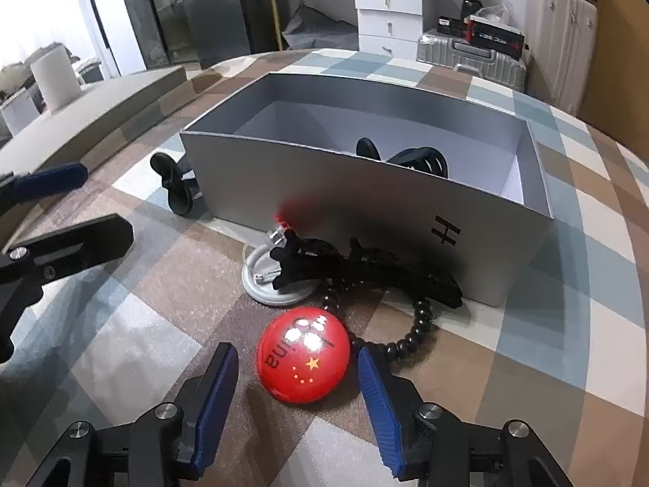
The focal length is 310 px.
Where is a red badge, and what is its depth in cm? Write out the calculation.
Position in the image: (303, 349)
Opposite edges: (256, 355), (349, 355)
Size in pixels = 349 − 256 = 93 px
True size ≈ 3.9 cm
Distance from the camera = focal length × true size ÷ size in pixels = 310 × 3.9 ÷ 93 = 13.0 cm
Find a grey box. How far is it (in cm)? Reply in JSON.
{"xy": [270, 152], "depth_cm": 13.2}
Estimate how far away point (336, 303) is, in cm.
14.2
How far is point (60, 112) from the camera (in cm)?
36.2
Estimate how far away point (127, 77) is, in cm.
36.5
